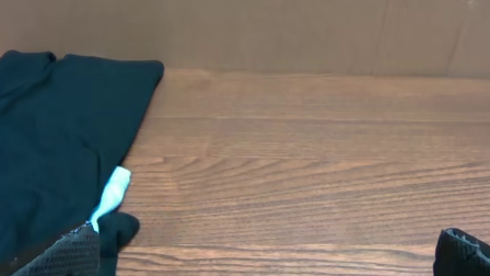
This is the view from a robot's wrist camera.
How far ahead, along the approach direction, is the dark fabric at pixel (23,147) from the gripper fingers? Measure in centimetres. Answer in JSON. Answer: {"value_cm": 22.2}
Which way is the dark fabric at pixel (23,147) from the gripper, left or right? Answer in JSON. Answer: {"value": "left"}
